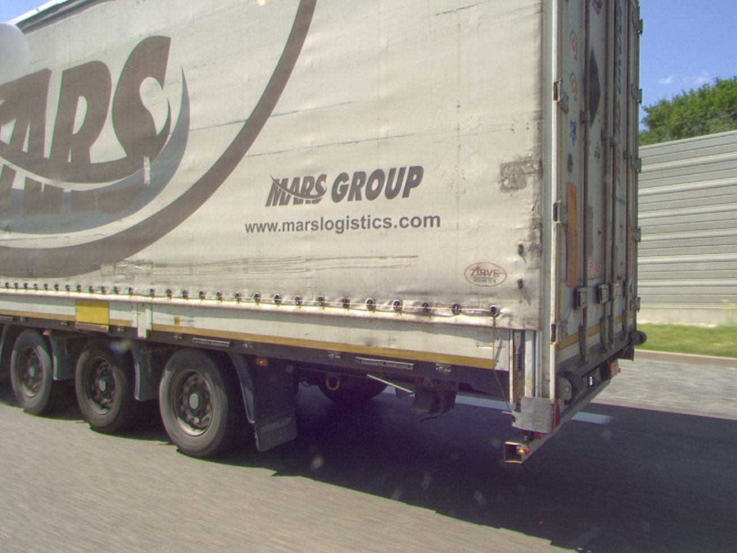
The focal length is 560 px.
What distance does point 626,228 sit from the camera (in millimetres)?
2654

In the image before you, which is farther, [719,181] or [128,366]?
[719,181]

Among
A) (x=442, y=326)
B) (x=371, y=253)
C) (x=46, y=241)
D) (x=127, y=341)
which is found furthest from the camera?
(x=46, y=241)

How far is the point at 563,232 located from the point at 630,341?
73cm

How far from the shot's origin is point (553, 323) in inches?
110

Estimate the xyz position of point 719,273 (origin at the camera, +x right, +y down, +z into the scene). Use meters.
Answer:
(7.39, -0.05, 11.29)

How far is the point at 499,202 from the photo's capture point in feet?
9.73

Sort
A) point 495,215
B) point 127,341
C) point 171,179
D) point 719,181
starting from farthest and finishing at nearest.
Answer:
point 719,181 → point 127,341 → point 171,179 → point 495,215

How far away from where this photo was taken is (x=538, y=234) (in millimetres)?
2854

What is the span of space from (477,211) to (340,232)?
95cm

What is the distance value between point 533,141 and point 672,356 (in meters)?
2.92

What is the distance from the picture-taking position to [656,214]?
3.53m

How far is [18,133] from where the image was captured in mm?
6018

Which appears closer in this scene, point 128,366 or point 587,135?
point 587,135

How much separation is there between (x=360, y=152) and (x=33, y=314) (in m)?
4.36

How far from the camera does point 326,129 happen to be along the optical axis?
3.64 metres

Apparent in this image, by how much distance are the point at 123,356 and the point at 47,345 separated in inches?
50.4

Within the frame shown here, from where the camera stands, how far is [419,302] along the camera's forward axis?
10.7ft

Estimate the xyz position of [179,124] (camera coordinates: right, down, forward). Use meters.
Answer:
(-1.49, -1.16, 4.46)

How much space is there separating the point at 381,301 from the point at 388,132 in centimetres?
99

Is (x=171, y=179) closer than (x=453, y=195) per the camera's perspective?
No

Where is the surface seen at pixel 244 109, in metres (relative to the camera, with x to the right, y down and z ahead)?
(-0.90, -1.16, 4.07)

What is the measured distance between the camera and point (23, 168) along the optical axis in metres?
5.98
